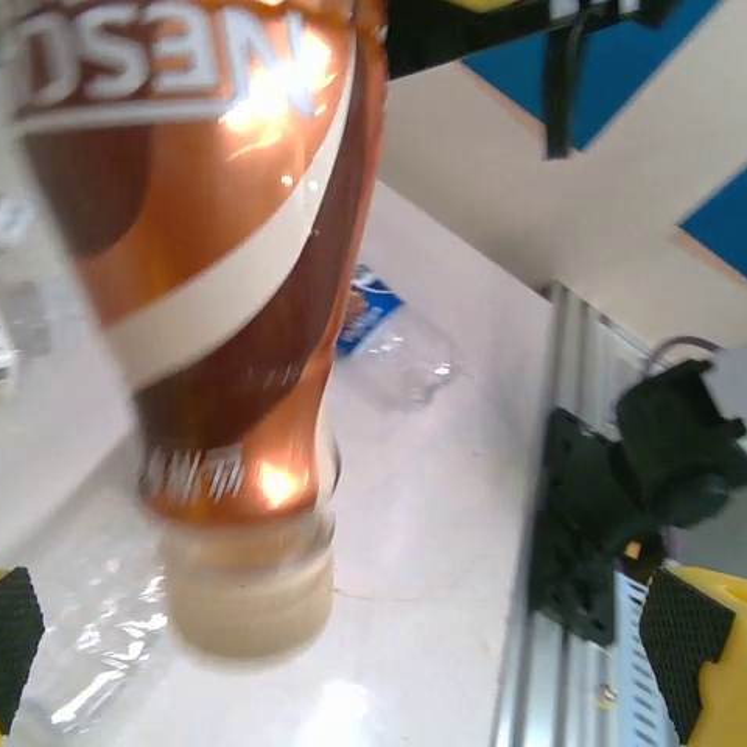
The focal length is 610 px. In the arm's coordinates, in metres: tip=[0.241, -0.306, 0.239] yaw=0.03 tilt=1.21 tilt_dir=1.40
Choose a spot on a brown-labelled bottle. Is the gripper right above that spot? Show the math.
Brown-labelled bottle: pixel (198, 139)
Going straight down, the gripper lands at: (294, 632)
Gap right in the image ≈ -0.040 m
Gap up in the image ≈ 0.036 m
Image right, in the arm's axes = (cos(yaw), sin(yaw)) = (cos(0.03), sin(0.03)) = (1.000, 0.030)
Image up, in the arm's axes = (-sin(yaw), cos(yaw)) = (-0.030, 1.000)
Move = gap right × image right + gap up × image up = -0.040 × (1.000, 0.030) + 0.036 × (-0.030, 1.000) = (-0.041, 0.035) m
Target = tip + move = (0.241, -0.306) + (-0.041, 0.035) = (0.200, -0.271) m
Distance to move = √((-0.041)² + 0.035²) = 0.054 m
Lined up (within 0.02 m)? 0.054 ≥ 0.02, so no
